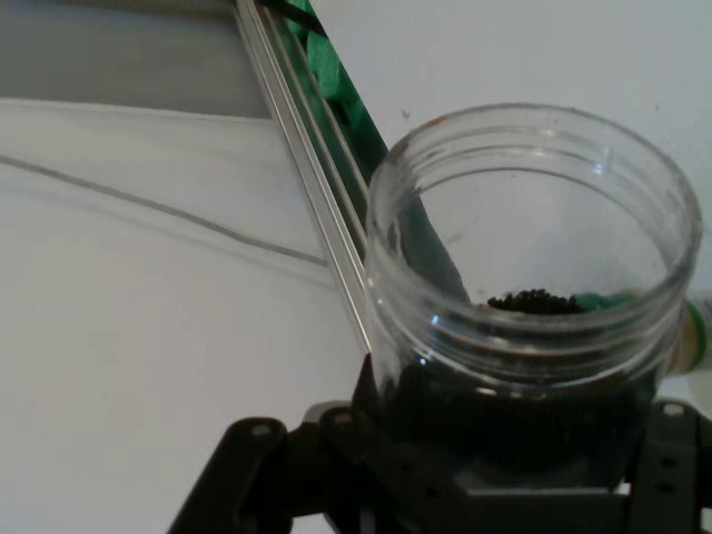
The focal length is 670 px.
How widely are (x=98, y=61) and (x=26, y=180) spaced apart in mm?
252

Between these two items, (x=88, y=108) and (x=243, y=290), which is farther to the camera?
(x=88, y=108)

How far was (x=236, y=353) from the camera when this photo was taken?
2.151ft

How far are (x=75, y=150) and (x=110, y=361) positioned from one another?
0.949 ft

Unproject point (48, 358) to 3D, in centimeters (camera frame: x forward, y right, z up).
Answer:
(59.2, -26.8, -8.0)

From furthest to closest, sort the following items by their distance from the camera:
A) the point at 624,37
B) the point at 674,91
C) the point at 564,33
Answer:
1. the point at 564,33
2. the point at 624,37
3. the point at 674,91

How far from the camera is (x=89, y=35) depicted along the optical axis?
928mm

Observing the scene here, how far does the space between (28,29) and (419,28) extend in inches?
23.76

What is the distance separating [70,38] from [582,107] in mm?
759

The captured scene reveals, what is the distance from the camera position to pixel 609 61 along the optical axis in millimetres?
378

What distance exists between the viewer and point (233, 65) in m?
0.990

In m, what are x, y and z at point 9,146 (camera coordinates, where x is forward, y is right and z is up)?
(0.744, -0.380, 0.132)

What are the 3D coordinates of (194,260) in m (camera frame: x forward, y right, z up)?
(0.719, -0.173, 0.006)

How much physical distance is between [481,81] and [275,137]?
0.472m

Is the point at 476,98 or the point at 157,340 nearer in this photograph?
the point at 476,98

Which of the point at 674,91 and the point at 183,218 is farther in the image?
the point at 183,218

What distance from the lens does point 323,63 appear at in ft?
2.813

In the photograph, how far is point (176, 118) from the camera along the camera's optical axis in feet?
2.852

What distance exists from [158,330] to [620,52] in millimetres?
468

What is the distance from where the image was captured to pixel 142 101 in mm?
870

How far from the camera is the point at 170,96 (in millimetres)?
895

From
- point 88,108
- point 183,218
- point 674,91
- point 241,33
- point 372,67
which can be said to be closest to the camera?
point 674,91

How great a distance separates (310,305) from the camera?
2.383ft
